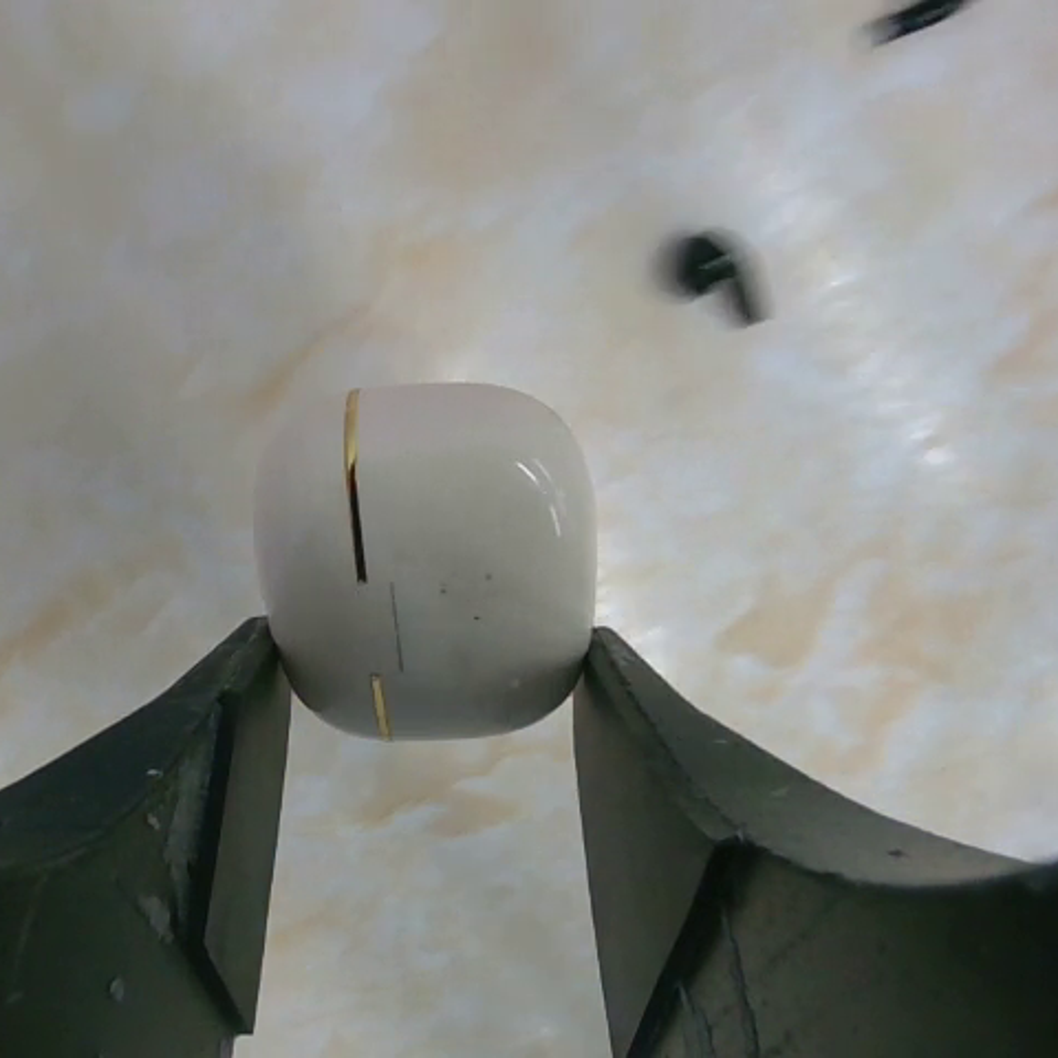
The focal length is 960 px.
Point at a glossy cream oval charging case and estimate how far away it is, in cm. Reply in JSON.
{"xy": [422, 479], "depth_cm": 11.3}
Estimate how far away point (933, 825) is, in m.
0.314
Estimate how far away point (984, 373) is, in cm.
28.1
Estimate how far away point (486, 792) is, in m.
0.299
